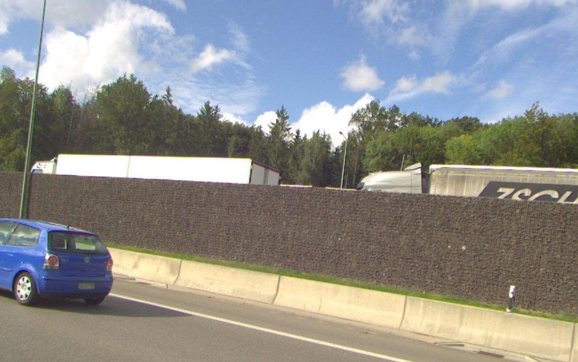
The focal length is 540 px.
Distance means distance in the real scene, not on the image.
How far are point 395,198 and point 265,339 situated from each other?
355 inches

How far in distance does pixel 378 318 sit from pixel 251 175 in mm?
12636

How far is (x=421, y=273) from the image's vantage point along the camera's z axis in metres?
16.1

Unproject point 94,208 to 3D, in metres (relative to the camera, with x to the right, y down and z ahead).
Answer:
(-8.72, 1.19, 23.89)

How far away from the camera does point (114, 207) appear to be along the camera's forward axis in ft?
76.2

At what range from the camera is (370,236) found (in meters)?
17.1

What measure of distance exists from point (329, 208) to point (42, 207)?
1537 cm

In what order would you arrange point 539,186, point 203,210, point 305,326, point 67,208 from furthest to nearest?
1. point 67,208
2. point 203,210
3. point 539,186
4. point 305,326

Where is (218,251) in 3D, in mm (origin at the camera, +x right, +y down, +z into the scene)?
(-2652, 2550, 20086)

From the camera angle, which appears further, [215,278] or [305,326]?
[215,278]

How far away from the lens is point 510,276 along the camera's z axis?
1485 cm

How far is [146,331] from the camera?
8.06m

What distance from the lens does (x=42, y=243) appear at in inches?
357

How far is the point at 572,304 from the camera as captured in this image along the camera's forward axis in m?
14.0

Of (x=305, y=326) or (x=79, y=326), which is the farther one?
(x=305, y=326)

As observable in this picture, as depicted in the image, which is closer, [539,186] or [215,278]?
[215,278]

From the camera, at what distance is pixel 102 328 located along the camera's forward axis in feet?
25.8

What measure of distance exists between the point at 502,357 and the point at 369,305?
330 cm

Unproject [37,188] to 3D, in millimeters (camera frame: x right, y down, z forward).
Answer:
(-12333, 391, 26182)

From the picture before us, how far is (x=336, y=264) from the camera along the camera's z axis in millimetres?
17555

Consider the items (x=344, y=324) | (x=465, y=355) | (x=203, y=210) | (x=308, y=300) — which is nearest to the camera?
(x=465, y=355)

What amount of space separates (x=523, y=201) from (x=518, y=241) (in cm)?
106

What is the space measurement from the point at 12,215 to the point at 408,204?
20.5m
